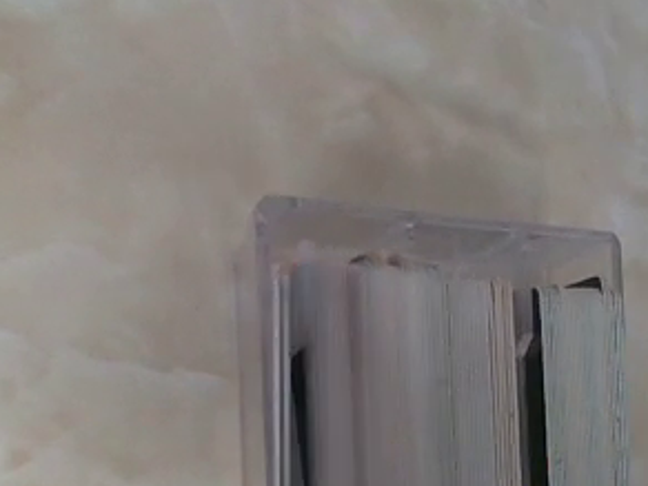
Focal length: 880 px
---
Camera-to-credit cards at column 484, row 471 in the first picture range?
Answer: Depth: 6.1 in.
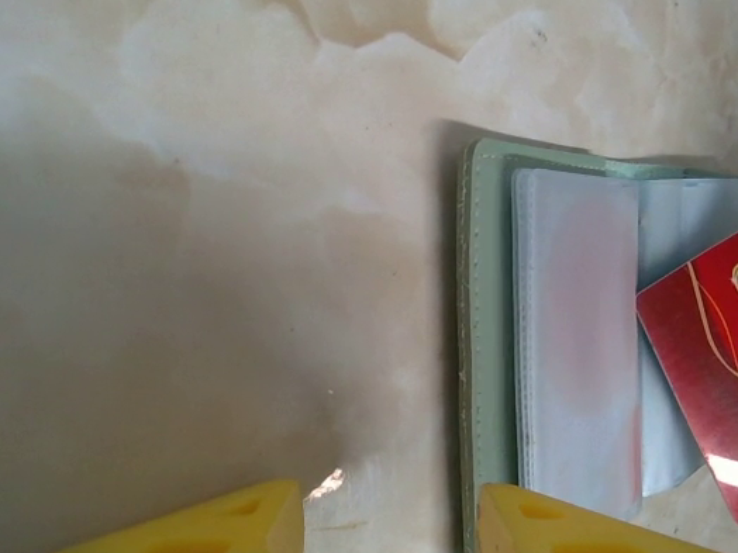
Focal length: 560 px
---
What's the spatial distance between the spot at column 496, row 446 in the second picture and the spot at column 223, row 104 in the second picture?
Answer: roughly 3.4 in
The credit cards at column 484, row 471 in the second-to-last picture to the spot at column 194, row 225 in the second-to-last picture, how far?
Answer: Just about 3.6 in.
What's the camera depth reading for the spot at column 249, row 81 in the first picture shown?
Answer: 8.8 in, roughly.
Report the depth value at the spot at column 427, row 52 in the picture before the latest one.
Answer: Somewhere near 9.8 in.
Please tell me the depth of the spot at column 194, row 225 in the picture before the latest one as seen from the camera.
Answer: About 8.2 in from the camera.
